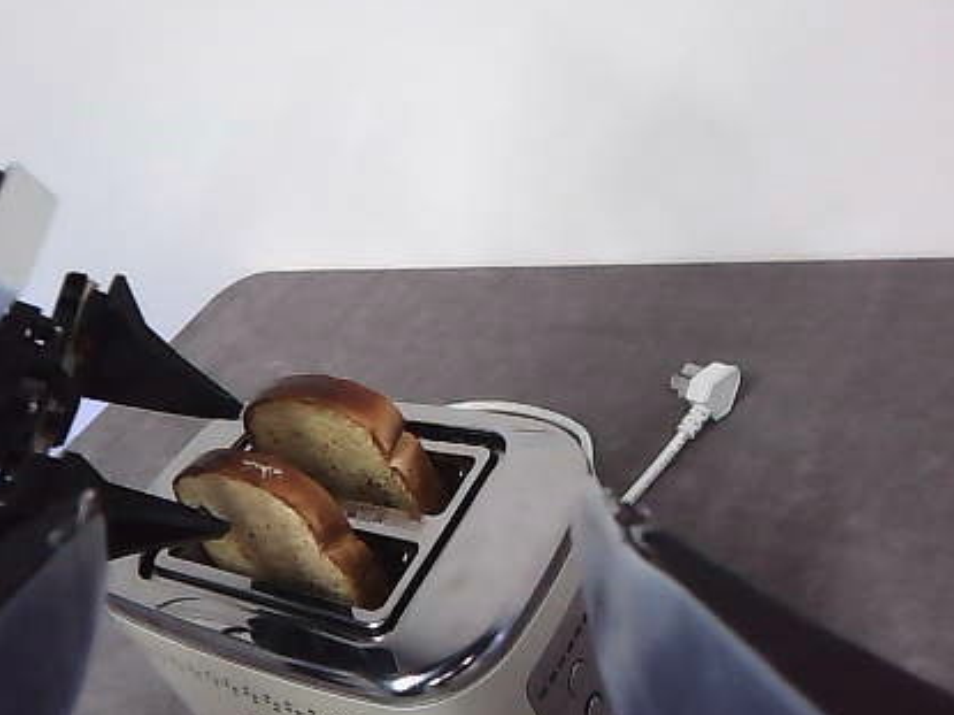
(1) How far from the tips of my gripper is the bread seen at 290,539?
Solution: 327 mm
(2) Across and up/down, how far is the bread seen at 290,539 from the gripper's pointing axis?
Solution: left 24 mm / down 181 mm
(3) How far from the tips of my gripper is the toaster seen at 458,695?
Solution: 279 mm
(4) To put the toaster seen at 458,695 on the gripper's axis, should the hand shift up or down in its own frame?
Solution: down
